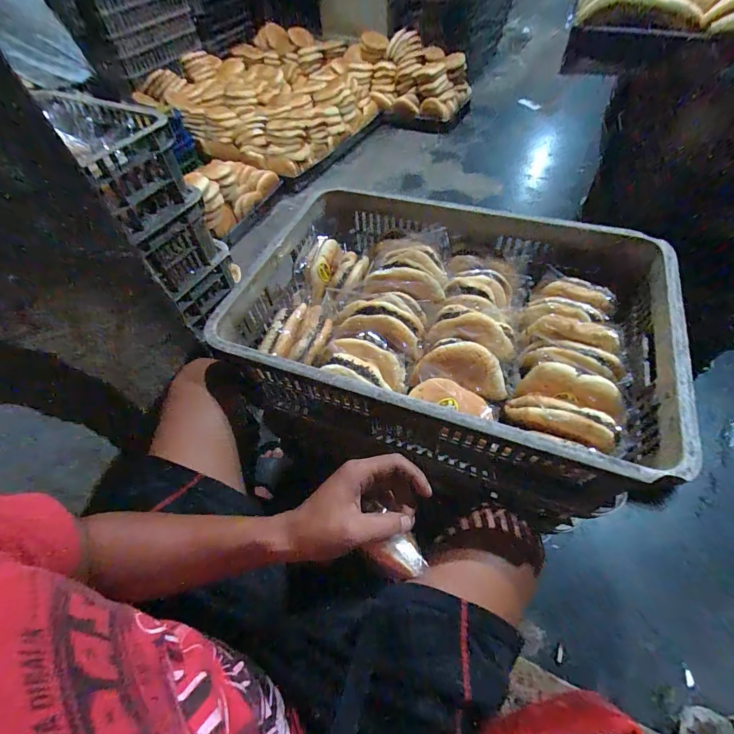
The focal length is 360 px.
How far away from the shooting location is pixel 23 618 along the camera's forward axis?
0.665ft

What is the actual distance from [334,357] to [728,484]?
101.9 cm

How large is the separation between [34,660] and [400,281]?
56.4cm

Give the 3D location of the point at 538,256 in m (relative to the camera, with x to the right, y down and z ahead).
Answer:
(0.303, -0.195, 0.636)

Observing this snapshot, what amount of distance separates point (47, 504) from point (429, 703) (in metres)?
0.42

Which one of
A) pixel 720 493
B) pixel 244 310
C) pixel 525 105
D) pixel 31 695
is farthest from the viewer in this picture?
pixel 525 105

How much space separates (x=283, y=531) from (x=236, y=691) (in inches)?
5.37

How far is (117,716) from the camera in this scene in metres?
0.21

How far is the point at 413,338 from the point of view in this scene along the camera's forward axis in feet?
1.91

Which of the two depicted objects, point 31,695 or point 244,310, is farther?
point 244,310

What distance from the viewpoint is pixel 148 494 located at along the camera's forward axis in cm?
45.8

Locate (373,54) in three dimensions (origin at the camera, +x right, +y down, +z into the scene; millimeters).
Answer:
(33, -1558, 1794)

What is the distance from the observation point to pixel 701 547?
0.85 meters

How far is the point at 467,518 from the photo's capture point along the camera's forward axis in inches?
18.92

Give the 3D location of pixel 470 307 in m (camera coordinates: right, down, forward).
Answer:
(0.165, -0.096, 0.578)

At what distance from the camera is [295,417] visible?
627 millimetres

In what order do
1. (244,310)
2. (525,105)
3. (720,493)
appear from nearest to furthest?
(244,310)
(720,493)
(525,105)

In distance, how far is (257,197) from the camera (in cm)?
161.4

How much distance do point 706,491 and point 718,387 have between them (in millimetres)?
298

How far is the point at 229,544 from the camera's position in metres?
0.33

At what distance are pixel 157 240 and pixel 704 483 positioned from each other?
134.4 cm

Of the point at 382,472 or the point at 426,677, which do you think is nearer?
the point at 382,472

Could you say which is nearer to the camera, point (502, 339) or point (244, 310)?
point (502, 339)
